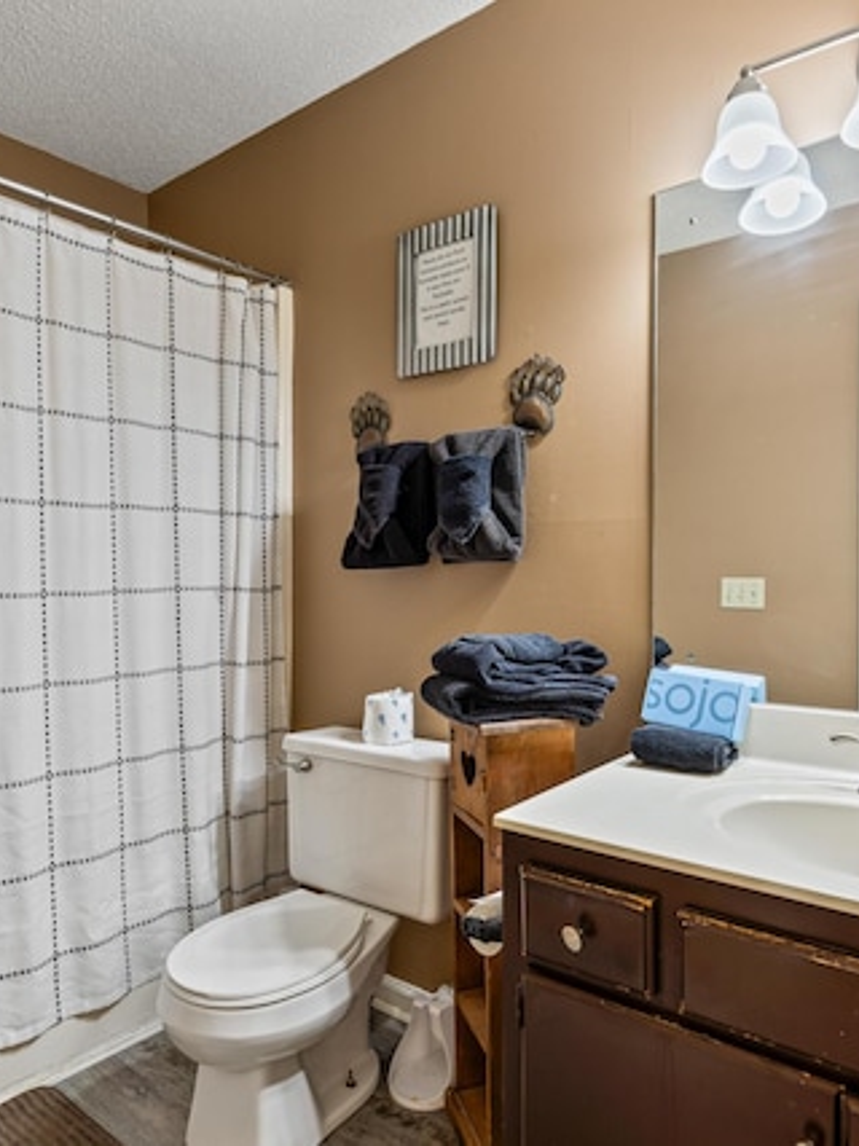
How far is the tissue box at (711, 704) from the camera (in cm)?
139.0
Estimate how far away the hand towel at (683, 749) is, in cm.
130.6
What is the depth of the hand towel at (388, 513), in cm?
182.8
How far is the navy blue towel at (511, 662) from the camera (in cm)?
142.6
